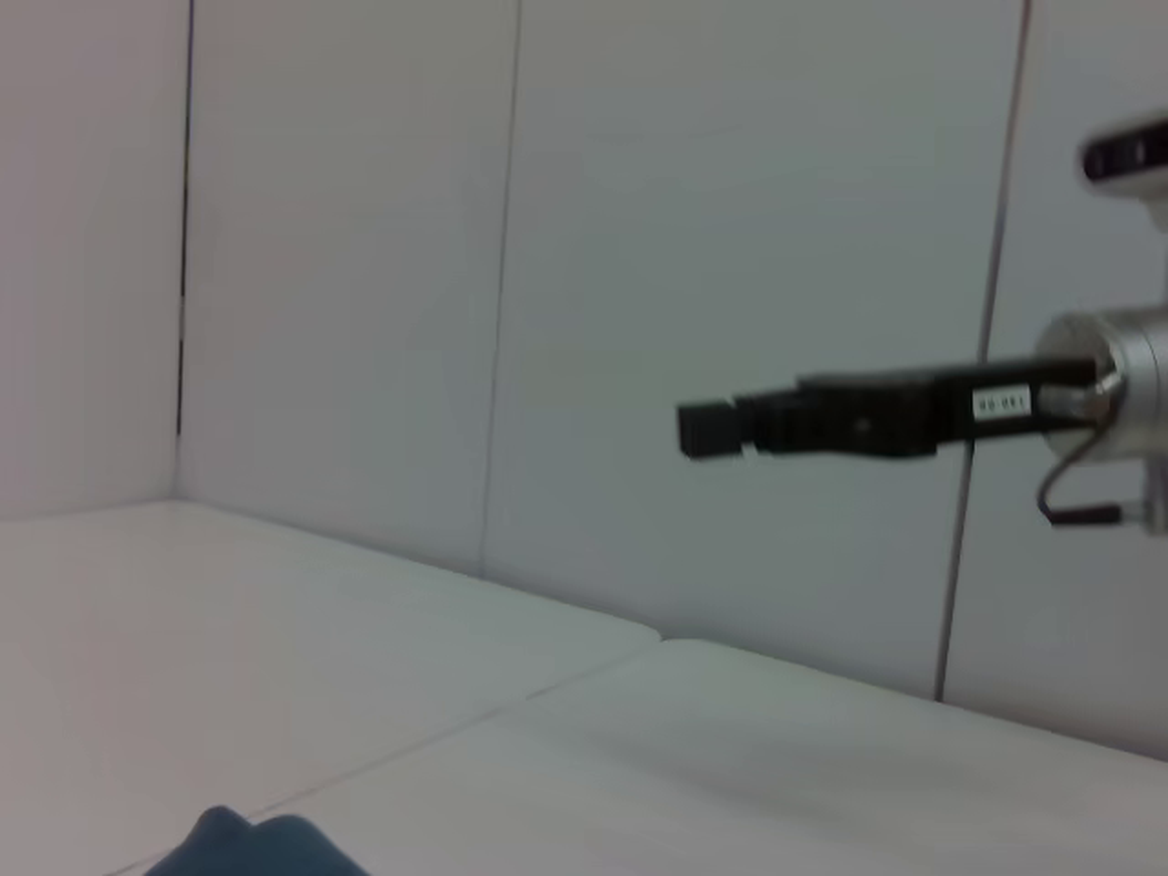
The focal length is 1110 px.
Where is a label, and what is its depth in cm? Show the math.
Position in the image: (1004, 402)
Opposite edges: (974, 406), (1030, 400)
Size in pixels = sqrt((1030 - 974)^2 + (406 - 400)^2) = 56 px
Actual size: about 2.1 cm
Distance = focal length * actual size / size in pixels = 1110 * 2.1 / 56 = 41.6 cm
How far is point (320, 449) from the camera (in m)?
1.054
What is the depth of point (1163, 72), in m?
0.651
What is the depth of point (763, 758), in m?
0.614
